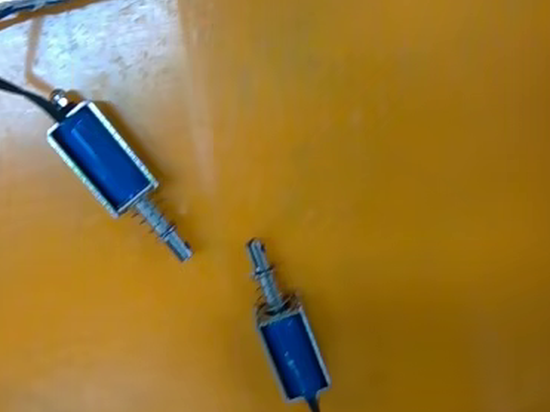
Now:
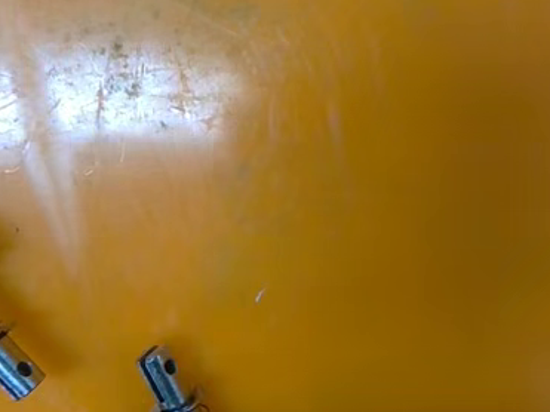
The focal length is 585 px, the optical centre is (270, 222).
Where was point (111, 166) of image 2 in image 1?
[236, 139]
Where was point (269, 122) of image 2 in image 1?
[322, 120]
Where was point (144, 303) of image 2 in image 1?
[247, 215]
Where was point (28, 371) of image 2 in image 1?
[189, 246]
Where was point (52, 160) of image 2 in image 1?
[204, 134]
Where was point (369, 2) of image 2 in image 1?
[380, 61]
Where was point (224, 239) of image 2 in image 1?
[293, 182]
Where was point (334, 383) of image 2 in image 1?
[346, 264]
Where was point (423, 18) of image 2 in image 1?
[407, 71]
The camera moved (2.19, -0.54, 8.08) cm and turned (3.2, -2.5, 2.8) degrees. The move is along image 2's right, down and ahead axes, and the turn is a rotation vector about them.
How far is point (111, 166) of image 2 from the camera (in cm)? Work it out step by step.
Match in image 1: (236, 139)
Lens distortion: small
With the camera's turn undone = (236, 139) rotated by (-3.2, 2.5, -2.8) degrees = (259, 173)
Disparity in x = 259 − 111 = 148 px
Pixels from centre = 259 − 270 = -11 px
Depth = (focal length × move right − pixels from centre × move ahead) ÷ disparity = (585 × 2.19 − (-11) × 8.08) ÷ 148 = (1281.15 − (-88.88)) ÷ 148 = 1370.03 ÷ 148 = 9.3 cm
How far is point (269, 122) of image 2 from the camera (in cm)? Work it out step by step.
Match in image 1: (322, 120)
Lens distortion: small
With the camera's turn undone = (322, 120) rotated by (-3.2, 2.5, -2.8) degrees = (343, 150)
Disparity in x = 343 − 269 = 74 px
Pixels from centre = 343 − 270 = 73 px
Depth = (focal length × move right − pixels from centre × move ahead) ÷ disparity = (585 × 2.19 − 73 × 8.08) ÷ 74 = (1281.15 − 589.84) ÷ 74 = 691.31 ÷ 74 = 9.3 cm
